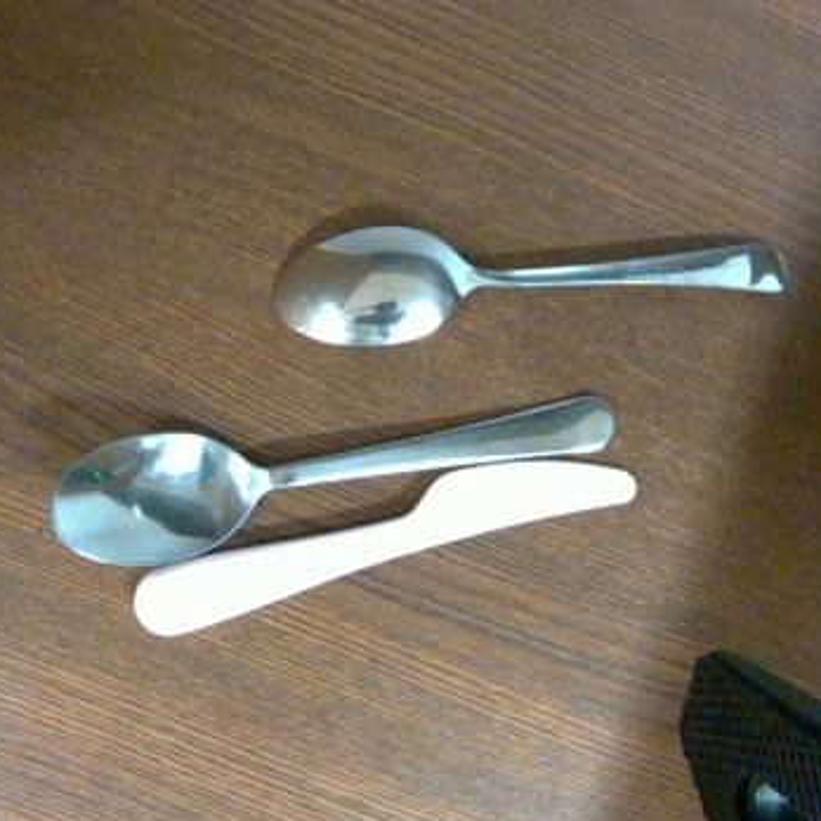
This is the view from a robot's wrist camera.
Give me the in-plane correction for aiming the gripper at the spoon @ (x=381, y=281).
Getting the TCP in line with the spoon @ (x=381, y=281) takes 1.8 centimetres right and 0.1 centimetres up.
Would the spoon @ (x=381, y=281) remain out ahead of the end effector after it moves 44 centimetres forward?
No
